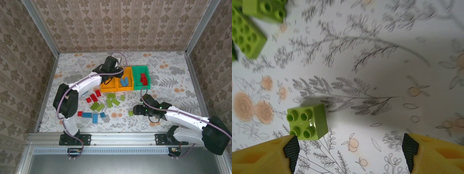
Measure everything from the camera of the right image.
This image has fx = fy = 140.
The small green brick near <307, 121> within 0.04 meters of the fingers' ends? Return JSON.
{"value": false}
